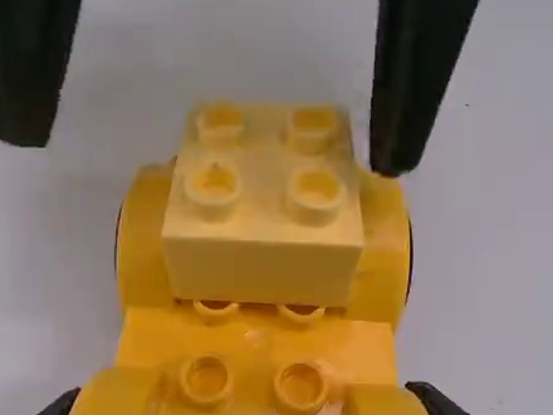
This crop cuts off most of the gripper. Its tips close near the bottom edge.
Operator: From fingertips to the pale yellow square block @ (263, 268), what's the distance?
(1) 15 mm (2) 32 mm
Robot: 2
